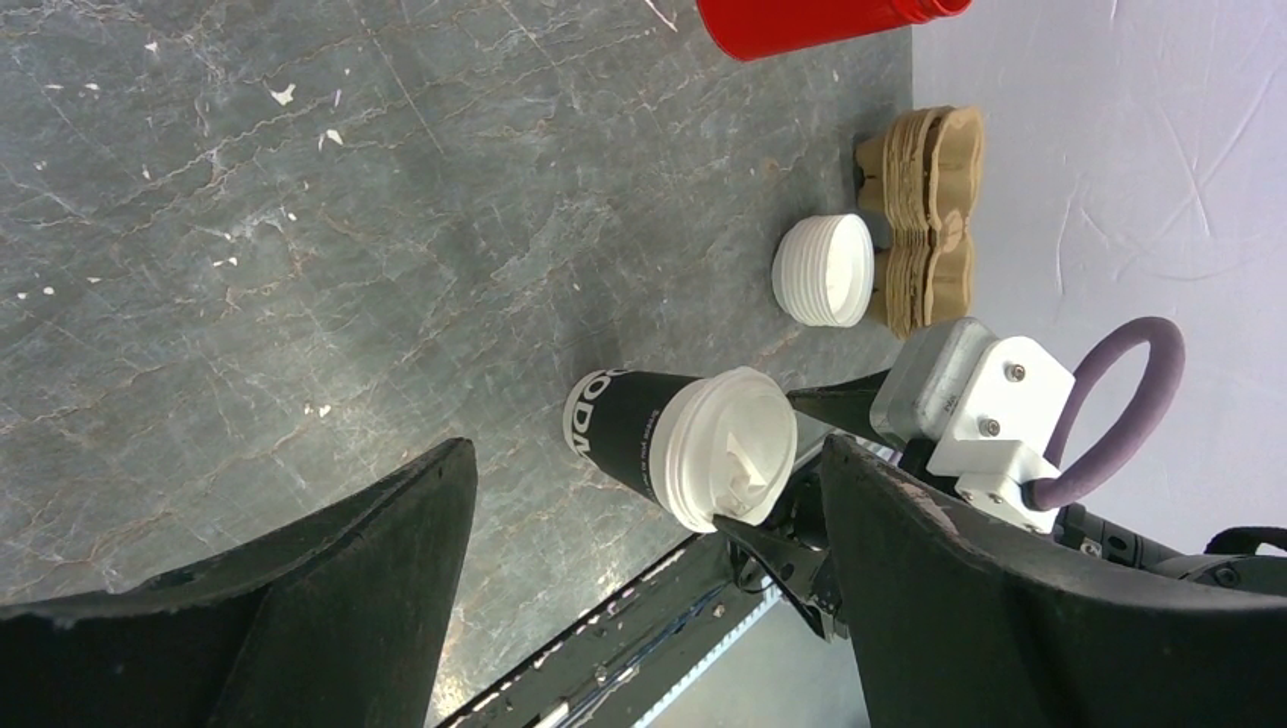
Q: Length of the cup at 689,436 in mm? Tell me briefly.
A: Best guess, 136 millimetres.
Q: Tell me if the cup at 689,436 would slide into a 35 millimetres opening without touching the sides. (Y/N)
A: N
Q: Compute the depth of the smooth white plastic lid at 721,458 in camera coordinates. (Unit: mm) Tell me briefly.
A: Approximately 332 millimetres.
